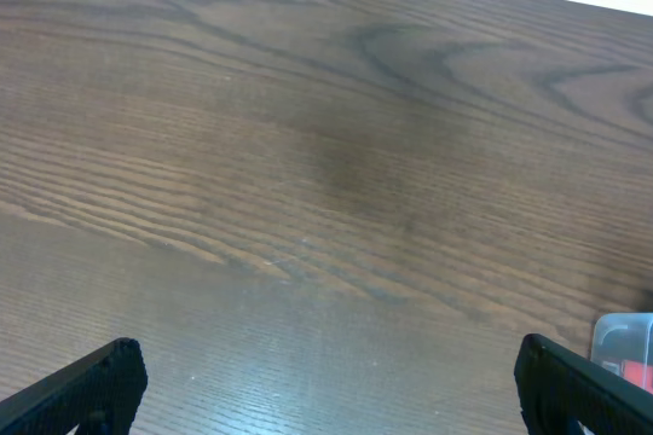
Lining my fingers up with the container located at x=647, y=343 takes a sideways move of 0.250 m to the right.
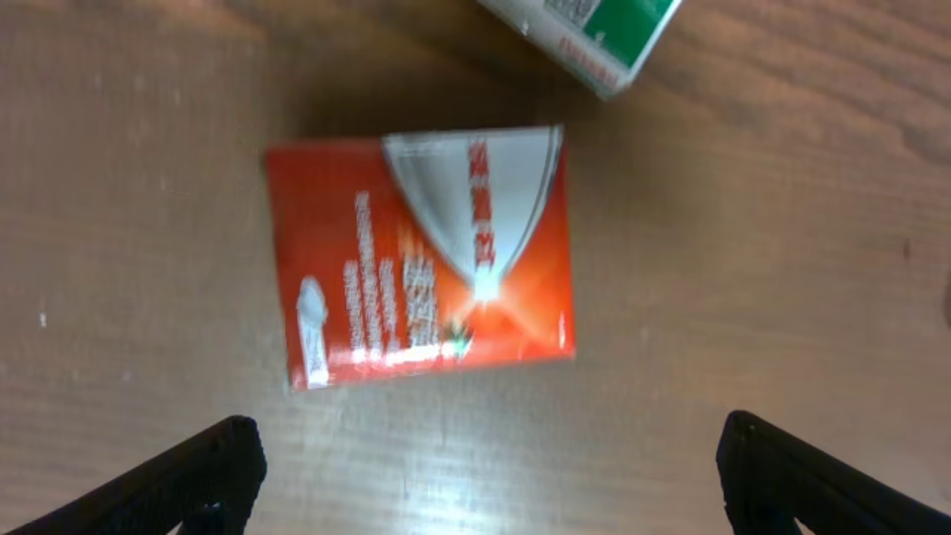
Lining my fingers up with the white-and-green box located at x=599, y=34 takes a sideways move of 0.037 m to the right.
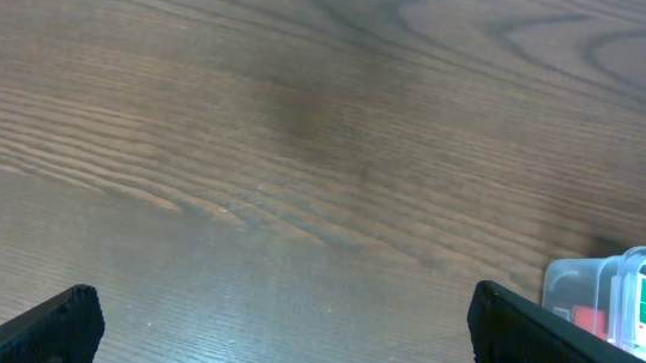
Lining my fingers up with the container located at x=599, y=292 takes a sideways move of 0.250 m to the right.
